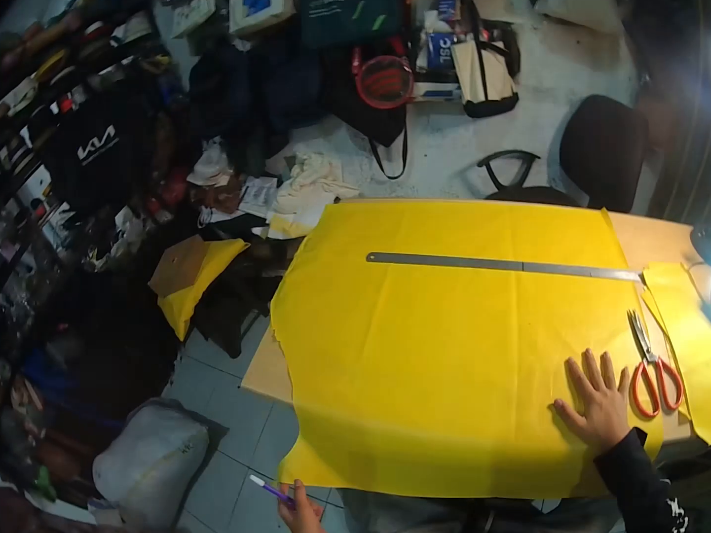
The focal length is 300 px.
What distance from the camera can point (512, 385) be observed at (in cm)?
38.7

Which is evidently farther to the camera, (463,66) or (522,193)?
(522,193)

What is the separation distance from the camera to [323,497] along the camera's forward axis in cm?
91.3

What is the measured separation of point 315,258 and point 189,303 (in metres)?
0.893

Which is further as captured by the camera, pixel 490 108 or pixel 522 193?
pixel 522 193

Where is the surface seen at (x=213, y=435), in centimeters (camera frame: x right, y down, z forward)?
(-68.3, 76.6, 113.6)

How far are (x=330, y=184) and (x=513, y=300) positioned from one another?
1.248 m

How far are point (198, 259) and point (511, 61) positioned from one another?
1614 millimetres

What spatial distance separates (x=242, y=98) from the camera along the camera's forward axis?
127.3 centimetres

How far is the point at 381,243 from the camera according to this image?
2.260 ft

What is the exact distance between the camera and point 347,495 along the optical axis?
489 millimetres

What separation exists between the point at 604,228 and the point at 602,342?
0.311 metres

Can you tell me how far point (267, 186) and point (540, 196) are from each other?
141.6 cm

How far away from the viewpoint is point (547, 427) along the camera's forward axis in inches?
12.55

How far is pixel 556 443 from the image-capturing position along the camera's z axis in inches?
11.78

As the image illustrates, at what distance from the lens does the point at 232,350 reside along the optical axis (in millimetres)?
2170

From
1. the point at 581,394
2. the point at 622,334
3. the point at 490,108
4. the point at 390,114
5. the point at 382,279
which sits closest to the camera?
the point at 581,394

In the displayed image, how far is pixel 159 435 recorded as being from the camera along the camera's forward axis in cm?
95.1

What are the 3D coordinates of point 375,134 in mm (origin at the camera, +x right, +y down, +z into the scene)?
(81, -599, 1283)

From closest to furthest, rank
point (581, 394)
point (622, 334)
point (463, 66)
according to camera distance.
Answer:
point (581, 394) → point (622, 334) → point (463, 66)

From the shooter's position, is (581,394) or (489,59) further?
(489,59)

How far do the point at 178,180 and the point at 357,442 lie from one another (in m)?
1.720

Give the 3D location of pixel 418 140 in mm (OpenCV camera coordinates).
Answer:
(281, -590, 1307)
